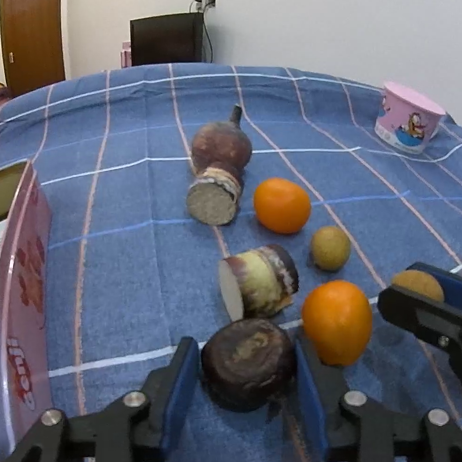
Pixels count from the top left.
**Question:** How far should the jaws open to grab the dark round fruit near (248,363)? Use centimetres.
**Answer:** about 3.9 centimetres

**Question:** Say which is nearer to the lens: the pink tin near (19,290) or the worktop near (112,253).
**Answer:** the pink tin

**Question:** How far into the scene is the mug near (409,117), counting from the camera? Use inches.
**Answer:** about 11.9 inches

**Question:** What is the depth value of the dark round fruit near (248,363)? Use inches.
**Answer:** about 4.1 inches

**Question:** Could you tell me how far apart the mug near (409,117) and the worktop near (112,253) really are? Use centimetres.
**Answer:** about 39.3 centimetres

